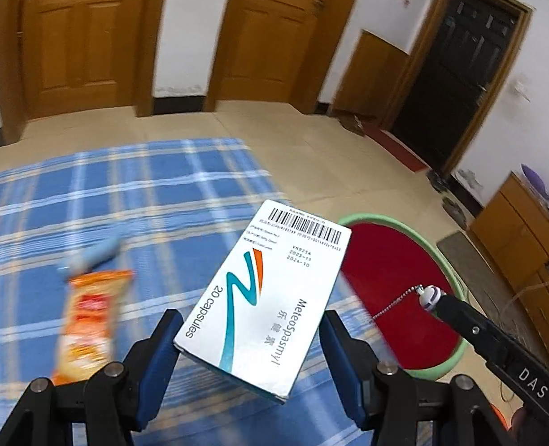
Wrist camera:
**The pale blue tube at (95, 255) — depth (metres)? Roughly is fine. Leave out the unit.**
0.19

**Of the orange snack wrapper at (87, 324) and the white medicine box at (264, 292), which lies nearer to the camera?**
white medicine box

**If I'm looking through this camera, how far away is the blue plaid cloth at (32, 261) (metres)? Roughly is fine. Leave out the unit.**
0.18

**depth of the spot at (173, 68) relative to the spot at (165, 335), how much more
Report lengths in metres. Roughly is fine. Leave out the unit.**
1.31

